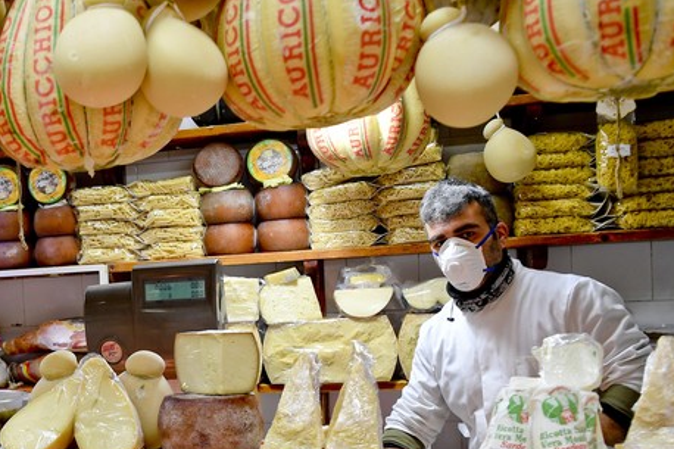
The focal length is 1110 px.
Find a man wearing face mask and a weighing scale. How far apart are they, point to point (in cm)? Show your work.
Man wearing face mask: pixel (501, 327), depth ≈ 297.2 cm
Weighing scale: pixel (152, 308), depth ≈ 270.3 cm
Offset in the image plane ≈ 90.2 cm
Depth offset = 297.2 - 270.3 = 26.9 cm
Straight-line distance = √(offset in the image plane² + depth offset²) = √(90.2² + 26.9²) = 94.1 cm
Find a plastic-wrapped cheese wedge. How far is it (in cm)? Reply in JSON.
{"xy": [356, 417], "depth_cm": 192.9}
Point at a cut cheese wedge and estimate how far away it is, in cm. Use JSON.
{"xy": [296, 417], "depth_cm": 193.8}
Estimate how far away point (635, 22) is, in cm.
143.3
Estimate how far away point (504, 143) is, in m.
2.977
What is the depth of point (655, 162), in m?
3.361
